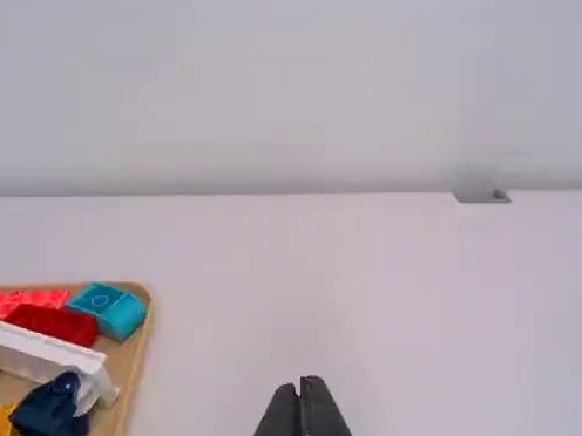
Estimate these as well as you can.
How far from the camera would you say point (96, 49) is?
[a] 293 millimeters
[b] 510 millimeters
[b] 510 millimeters
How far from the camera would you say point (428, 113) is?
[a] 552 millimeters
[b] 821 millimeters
[a] 552 millimeters
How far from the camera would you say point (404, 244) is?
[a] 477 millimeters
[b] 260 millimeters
[a] 477 millimeters
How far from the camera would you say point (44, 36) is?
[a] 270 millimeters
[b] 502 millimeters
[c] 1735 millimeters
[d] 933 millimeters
[b] 502 millimeters
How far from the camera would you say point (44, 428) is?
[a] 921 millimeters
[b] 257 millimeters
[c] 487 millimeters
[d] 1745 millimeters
[b] 257 millimeters
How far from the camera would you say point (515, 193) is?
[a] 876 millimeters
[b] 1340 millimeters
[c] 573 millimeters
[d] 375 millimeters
[c] 573 millimeters
